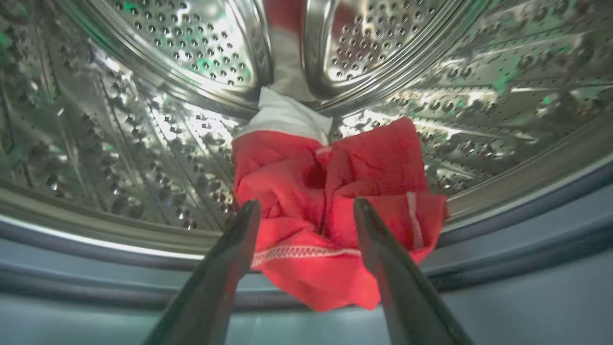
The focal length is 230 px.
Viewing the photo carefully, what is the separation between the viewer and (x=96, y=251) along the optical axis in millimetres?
131

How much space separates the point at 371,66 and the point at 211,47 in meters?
0.227

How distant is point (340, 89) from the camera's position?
1.208 ft

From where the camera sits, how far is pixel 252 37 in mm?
315

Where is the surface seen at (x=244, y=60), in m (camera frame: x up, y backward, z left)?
(0.185, -0.338, 0.092)

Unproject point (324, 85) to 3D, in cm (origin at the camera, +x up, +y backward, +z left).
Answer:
(16.2, -37.1, -2.7)

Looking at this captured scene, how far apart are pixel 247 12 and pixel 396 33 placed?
198 mm

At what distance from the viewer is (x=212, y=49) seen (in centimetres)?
31.6

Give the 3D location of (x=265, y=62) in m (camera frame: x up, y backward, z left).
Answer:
(0.184, -0.344, 0.062)

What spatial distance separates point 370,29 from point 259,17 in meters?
0.152

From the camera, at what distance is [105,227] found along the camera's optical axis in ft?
0.445

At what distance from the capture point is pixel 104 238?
0.134 metres

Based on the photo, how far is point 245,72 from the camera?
348 millimetres

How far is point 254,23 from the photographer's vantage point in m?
0.302

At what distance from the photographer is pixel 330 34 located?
1.064 feet
